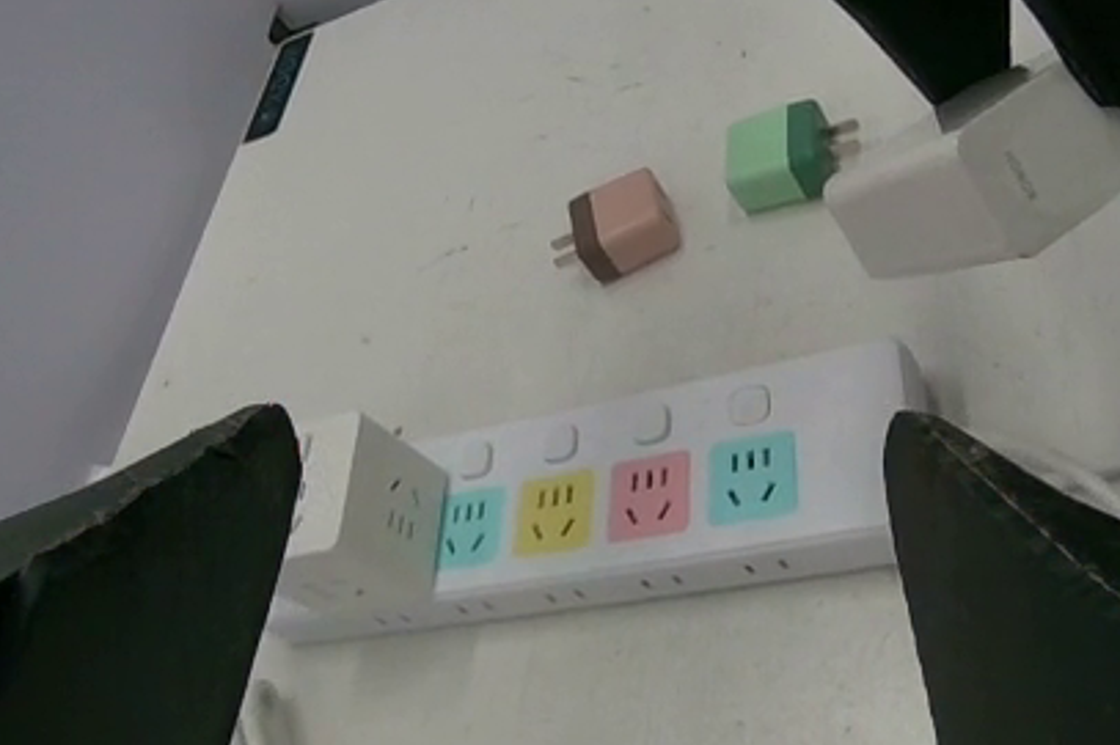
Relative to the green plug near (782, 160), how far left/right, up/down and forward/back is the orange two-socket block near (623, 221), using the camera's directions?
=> left 71 millimetres, then down 25 millimetres, then forward 29 millimetres
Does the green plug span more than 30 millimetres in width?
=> yes
